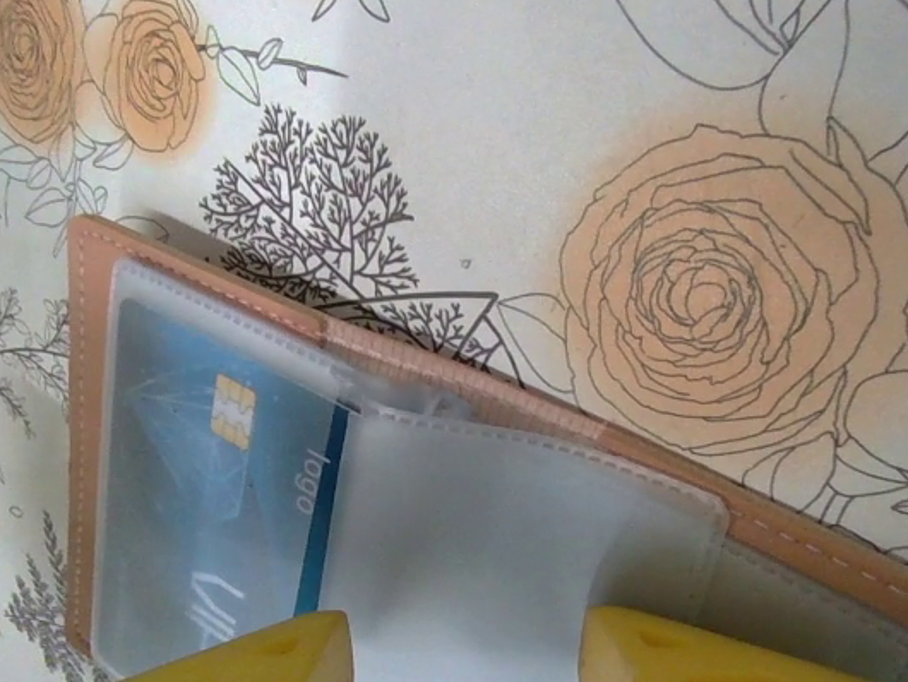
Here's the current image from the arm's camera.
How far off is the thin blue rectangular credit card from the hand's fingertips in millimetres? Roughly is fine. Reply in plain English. The thin blue rectangular credit card is 53mm away.
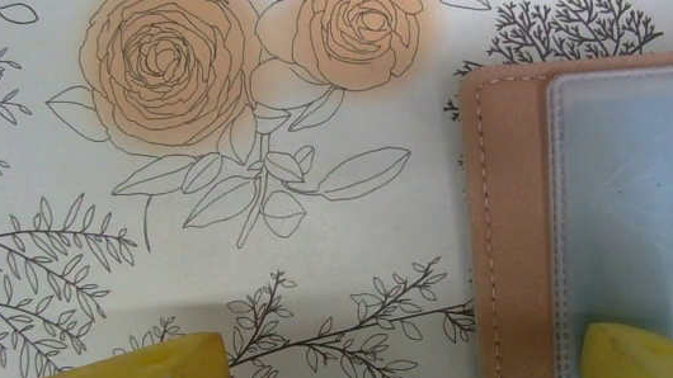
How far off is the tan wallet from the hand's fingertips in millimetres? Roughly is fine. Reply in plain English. The tan wallet is 48mm away.
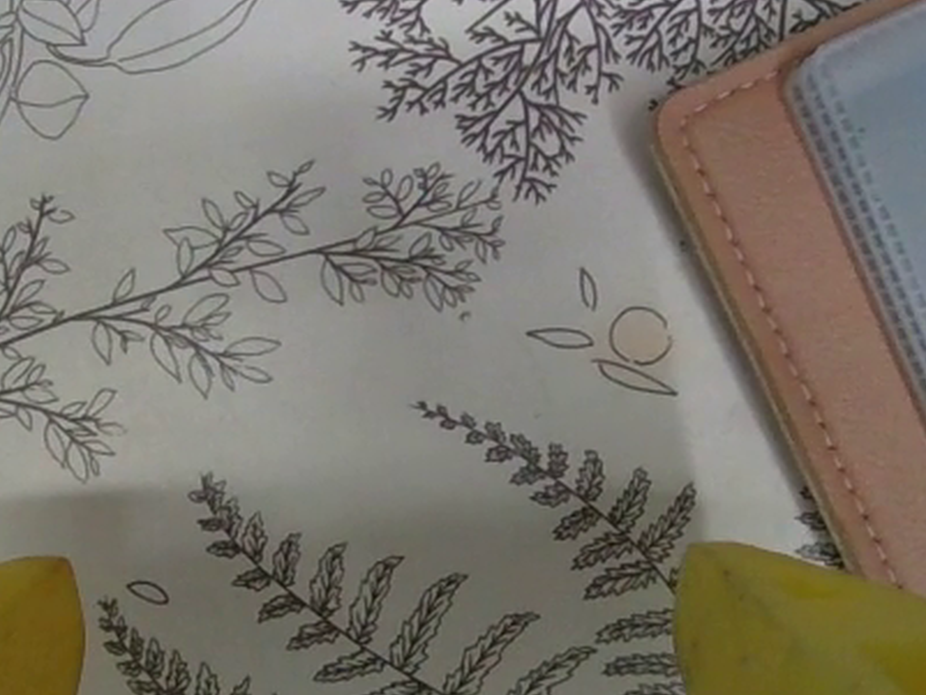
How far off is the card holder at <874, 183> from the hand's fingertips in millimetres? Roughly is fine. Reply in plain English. The card holder at <874, 183> is 70mm away.
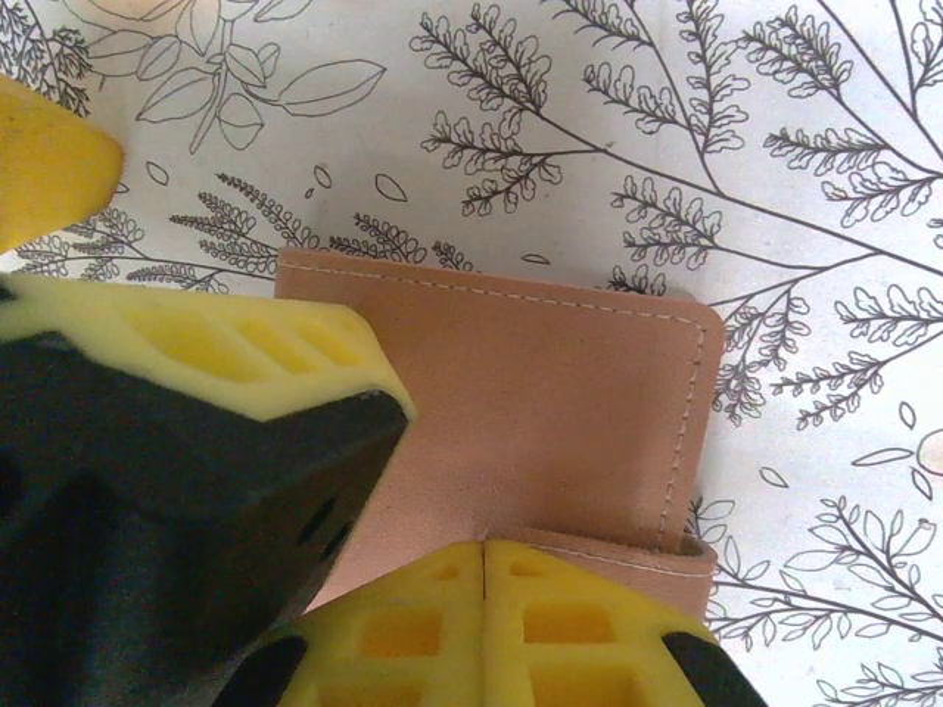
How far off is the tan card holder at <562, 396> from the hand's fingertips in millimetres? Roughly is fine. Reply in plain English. The tan card holder is 31mm away.
